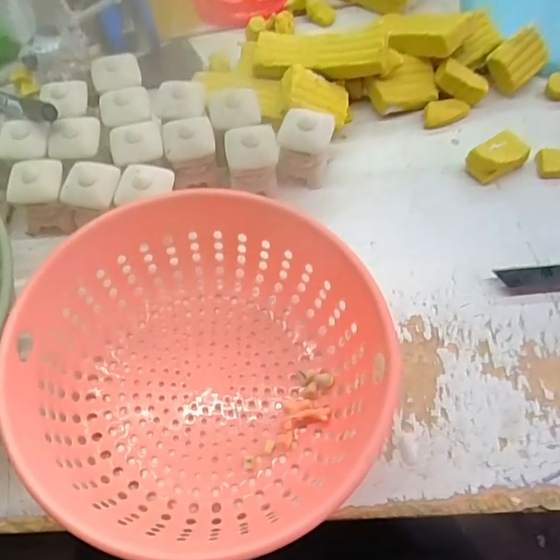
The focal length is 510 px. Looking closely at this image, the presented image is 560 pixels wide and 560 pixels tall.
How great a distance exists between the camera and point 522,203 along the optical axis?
0.45 metres

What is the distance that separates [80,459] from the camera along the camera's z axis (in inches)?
12.10

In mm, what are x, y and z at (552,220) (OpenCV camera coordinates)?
(223, -46, 444)

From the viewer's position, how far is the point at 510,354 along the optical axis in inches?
14.81

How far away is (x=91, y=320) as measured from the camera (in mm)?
359

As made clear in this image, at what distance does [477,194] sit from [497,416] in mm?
193

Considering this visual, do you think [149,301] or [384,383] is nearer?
[384,383]

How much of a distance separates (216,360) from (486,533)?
94.1 cm

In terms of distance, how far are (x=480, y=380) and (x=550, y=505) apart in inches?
3.58

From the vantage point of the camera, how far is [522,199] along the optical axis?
1.493 ft

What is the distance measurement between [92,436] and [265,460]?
0.12 metres

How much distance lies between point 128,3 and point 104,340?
34.2 cm

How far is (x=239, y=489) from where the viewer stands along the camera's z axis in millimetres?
317

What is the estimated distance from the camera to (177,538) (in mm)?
269

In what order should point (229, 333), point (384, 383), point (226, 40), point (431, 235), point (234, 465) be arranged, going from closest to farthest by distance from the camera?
point (384, 383) → point (234, 465) → point (229, 333) → point (431, 235) → point (226, 40)

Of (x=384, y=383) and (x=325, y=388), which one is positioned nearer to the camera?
(x=384, y=383)

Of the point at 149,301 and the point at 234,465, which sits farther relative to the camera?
the point at 149,301

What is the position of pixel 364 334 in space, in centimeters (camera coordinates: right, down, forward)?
(5.4, 3.6, 32.8)

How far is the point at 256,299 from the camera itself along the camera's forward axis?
1.287 feet

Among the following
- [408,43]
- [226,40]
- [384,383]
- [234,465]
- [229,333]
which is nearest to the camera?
[384,383]

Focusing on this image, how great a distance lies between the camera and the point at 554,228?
43.9cm

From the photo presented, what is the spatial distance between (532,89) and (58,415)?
492 mm

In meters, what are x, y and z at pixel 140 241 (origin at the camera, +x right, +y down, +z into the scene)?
(-0.101, -0.026, 0.363)
